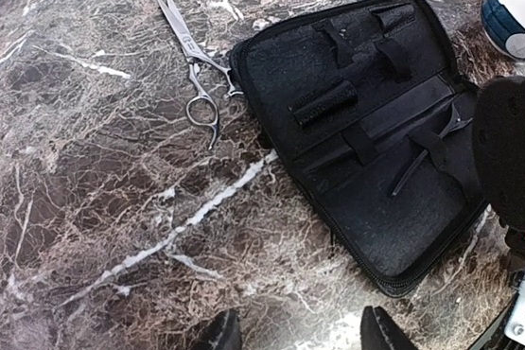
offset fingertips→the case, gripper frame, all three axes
right: 4.7 centimetres, up: 2.7 centimetres and forward: 18.5 centimetres

